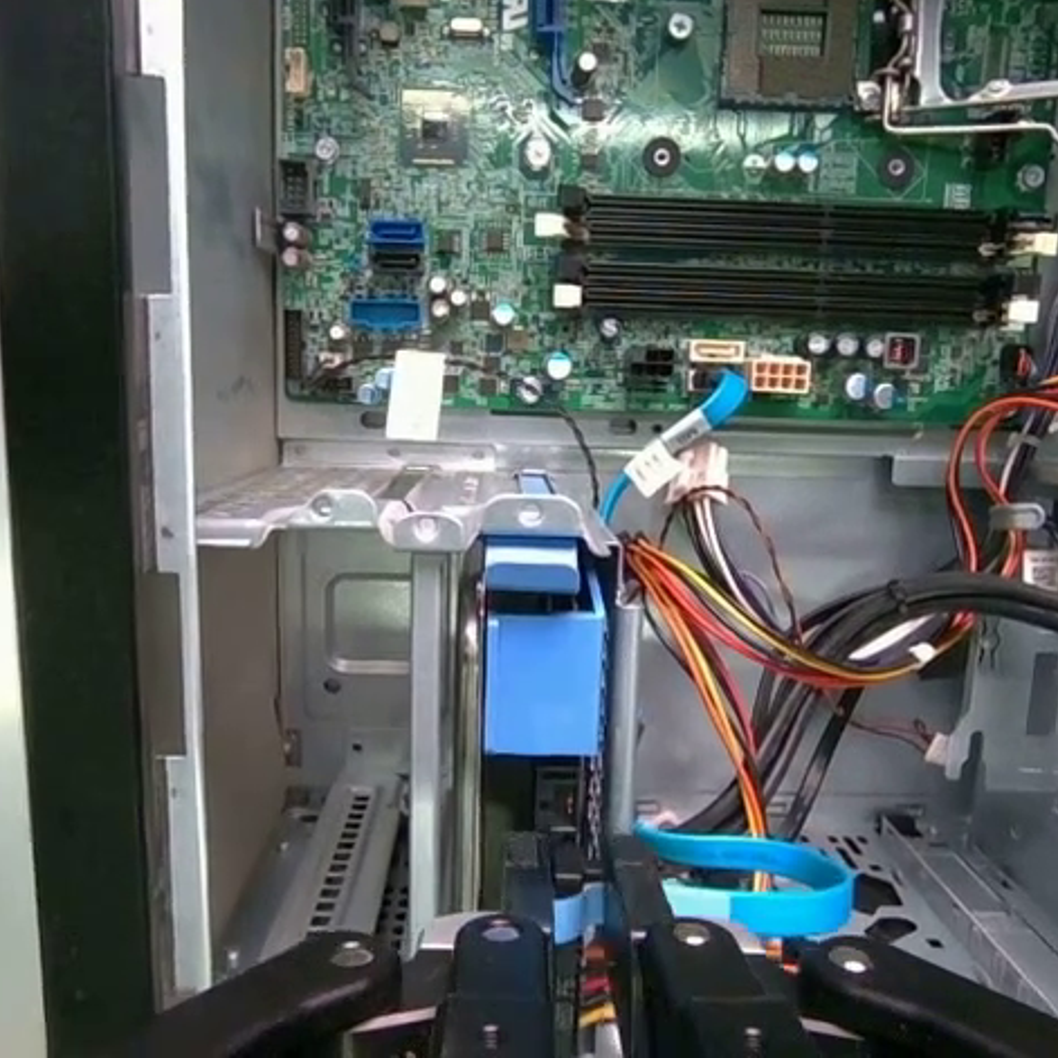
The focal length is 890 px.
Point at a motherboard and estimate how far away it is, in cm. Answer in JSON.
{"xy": [607, 192], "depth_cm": 27.9}
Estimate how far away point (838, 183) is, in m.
0.279
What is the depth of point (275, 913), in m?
0.236
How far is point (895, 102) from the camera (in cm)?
27.3
